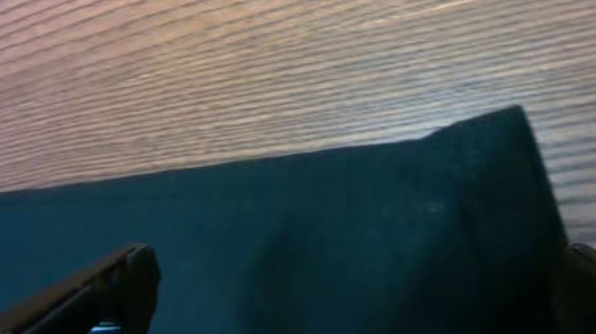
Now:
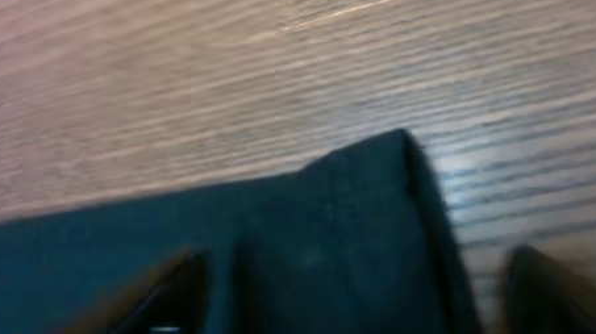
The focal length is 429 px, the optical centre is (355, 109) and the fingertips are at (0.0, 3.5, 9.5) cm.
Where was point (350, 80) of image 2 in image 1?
[455, 65]
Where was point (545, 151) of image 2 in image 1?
out of view
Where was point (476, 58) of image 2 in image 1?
[567, 50]
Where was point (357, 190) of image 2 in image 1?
[483, 153]
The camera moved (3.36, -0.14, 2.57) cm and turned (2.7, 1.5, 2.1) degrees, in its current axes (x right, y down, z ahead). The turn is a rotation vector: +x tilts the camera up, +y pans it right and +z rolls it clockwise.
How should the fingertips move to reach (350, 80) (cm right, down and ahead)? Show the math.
Match in image 1: (455, 65)
Lens distortion: small
Corrected for the turn = (455, 65) rotated by (-2.7, -1.5, -2.1) degrees = (442, 82)
Parallax in x = 442 - 350 = 92 px
Pixels from centre = 442 - 355 = 87 px
Depth = (focal length * move right - pixels from centre * move ahead) / parallax = (429 * 3.36 - 87 * 2.57) / 92 = (1441.44 - 223.59) / 92 = 1217.85 / 92 = 13.2 cm
Right of the camera = (x - centre x) * depth / focal length = (350 - 355) * 13.2 / 429 = -0.2 cm
Down from the camera = (y - centre y) * depth / focal length = (80 - 109) * 13.2 / 429 = -0.9 cm
From the fingertips = (right, down, depth) - fingertips = (-0.2, -0.9, 13.2) - (0.0, 3.5, 9.5) = (-0.2, -4.4, 3.7) cm
Between the fingers? no
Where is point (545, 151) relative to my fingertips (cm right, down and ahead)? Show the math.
Match in image 1: out of view, so can't triangulate
Depth: about 10.9 cm
Right of the camera = (x - centre x) * depth / focal length = (545 - 355) * 10.9 / 429 = 4.8 cm
Down from the camera = (y - centre y) * depth / focal length = (151 - 109) * 10.9 / 429 = 1.1 cm
From the fingertips = (right, down, depth) - fingertips = (4.8, 1.1, 10.9) - (0.0, 3.5, 9.5) = (4.8, -2.4, 1.4) cm
Between the fingers? no
